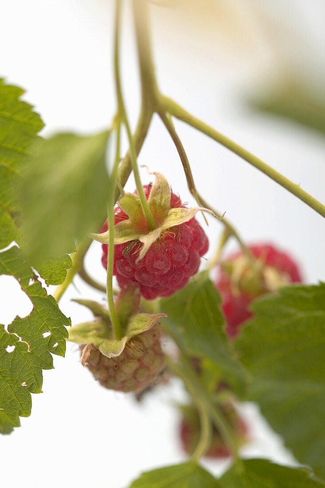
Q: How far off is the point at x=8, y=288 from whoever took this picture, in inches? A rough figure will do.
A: 7 in
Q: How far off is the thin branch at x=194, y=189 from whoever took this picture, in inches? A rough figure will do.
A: 6 in
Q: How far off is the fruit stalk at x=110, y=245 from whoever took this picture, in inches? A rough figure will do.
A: 6 in
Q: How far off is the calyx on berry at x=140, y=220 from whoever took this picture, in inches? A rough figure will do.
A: 6 in
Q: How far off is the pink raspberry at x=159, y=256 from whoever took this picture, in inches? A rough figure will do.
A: 6 in
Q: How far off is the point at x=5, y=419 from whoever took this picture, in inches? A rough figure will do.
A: 7 in
